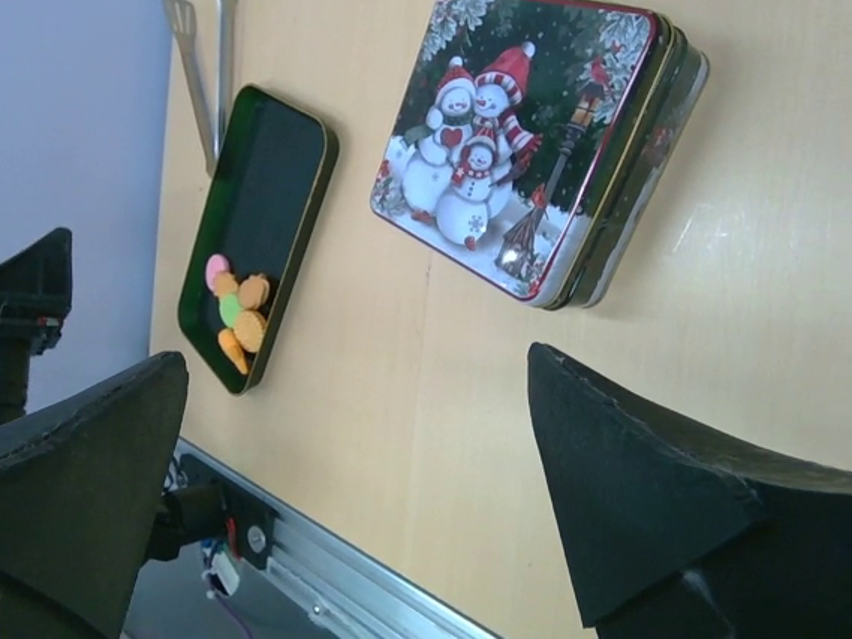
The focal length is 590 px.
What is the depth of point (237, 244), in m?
0.680
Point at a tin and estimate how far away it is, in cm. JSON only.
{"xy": [547, 106], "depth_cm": 33.6}
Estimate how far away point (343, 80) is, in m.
0.561
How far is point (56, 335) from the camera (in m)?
0.507
